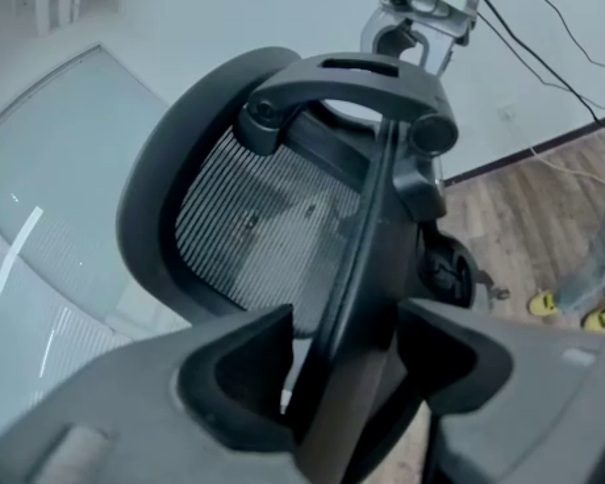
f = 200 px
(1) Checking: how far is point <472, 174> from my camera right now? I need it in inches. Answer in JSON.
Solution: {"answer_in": 33.7}
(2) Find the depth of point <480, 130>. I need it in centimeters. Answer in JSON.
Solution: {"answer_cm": 66.4}
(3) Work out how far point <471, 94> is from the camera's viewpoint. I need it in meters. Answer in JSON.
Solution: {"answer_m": 0.554}
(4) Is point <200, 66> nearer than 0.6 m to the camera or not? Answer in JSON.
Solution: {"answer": false}
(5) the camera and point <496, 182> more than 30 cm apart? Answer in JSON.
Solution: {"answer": true}
